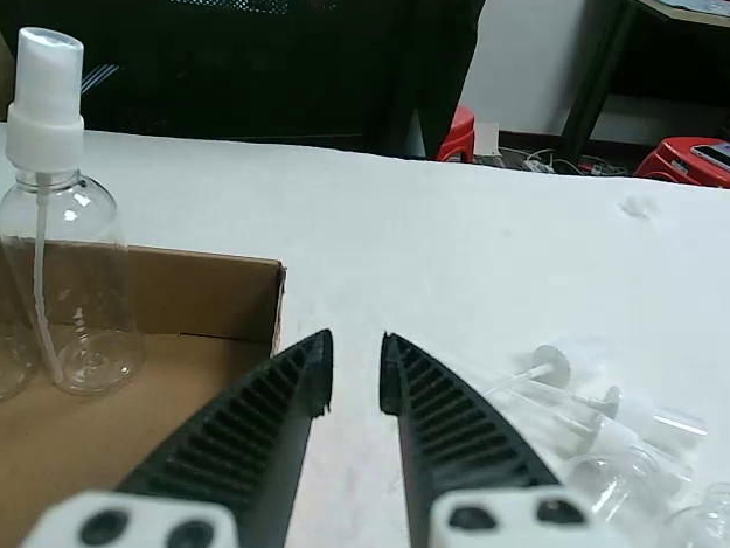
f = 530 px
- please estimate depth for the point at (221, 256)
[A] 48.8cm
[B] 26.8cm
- B
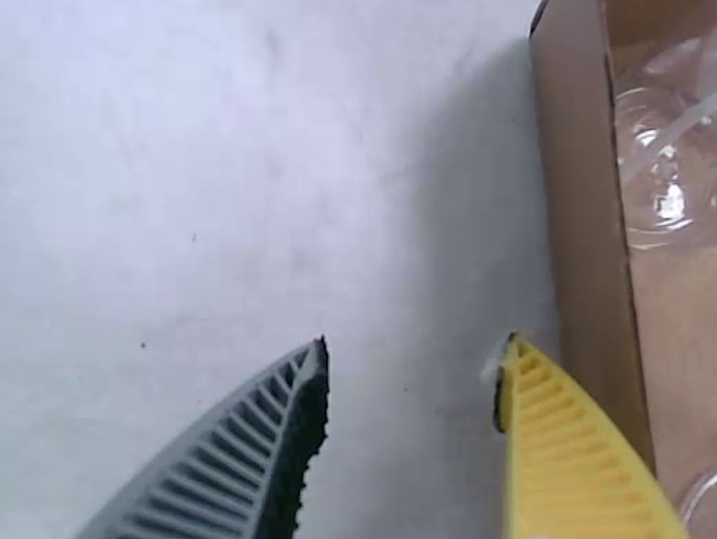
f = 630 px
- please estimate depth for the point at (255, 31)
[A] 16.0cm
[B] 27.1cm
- A
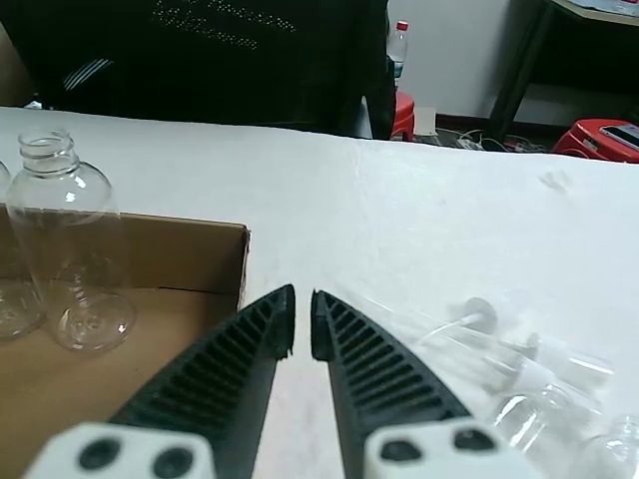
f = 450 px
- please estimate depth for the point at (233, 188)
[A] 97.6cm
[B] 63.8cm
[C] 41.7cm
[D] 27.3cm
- C
